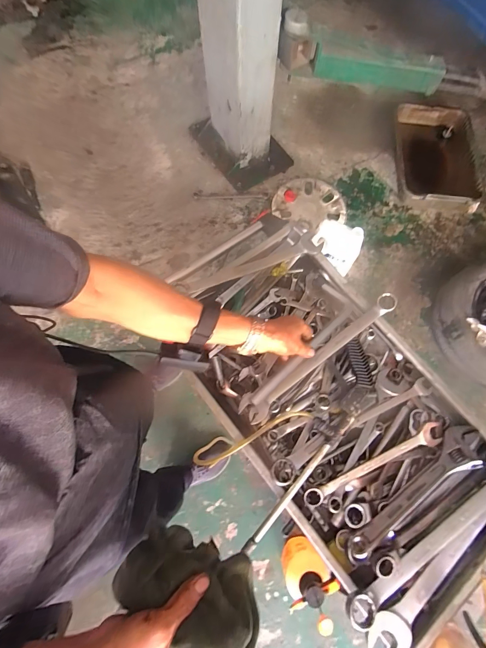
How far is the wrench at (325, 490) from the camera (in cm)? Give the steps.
Edges: (305, 504), (441, 429)
Physical size across the line of sight ≈ 26.1 cm
Apparent size = sqrt((441 - 305)^2 + (504 - 429)^2) = 155 px
Focal length ≈ 310 px
Distance from the camera = focal length * physical size / apparent size = 310 * 26.1 / 155 = 52.2 cm
